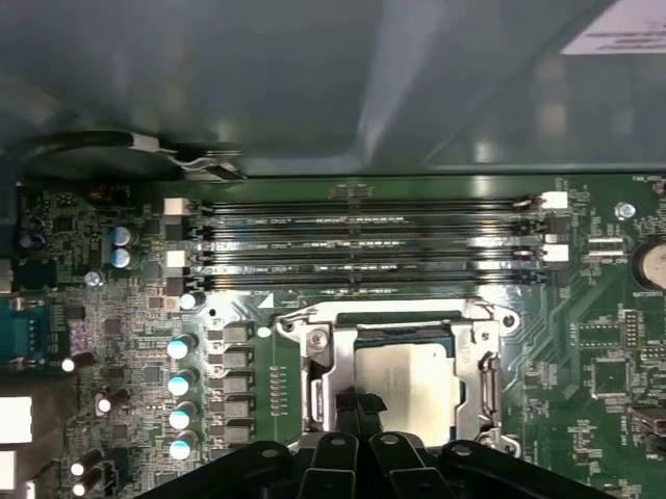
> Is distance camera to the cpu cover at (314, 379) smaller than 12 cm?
no
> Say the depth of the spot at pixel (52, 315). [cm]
Roughly 17.4 cm.
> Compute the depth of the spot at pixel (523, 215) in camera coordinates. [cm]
Estimated at 17.1 cm.
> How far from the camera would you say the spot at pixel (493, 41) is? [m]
About 0.071 m from the camera.
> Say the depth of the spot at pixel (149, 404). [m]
Somewhere near 0.175 m.
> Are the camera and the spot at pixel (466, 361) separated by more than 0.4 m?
no
